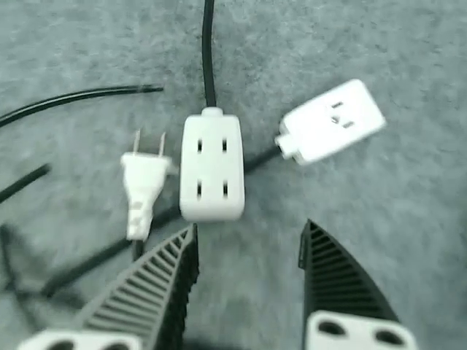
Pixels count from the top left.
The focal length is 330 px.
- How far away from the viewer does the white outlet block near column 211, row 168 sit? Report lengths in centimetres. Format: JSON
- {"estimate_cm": 15.5}
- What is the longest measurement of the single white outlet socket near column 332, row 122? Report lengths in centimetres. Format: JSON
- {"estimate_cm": 5.8}
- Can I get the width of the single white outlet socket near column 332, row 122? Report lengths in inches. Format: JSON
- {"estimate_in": 1.3}
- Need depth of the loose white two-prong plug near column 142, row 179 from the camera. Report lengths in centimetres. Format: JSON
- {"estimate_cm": 15.7}
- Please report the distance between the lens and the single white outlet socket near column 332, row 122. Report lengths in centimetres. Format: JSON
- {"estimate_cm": 17.7}
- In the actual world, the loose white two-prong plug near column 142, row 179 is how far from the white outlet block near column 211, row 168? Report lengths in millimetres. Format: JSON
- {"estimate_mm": 34}
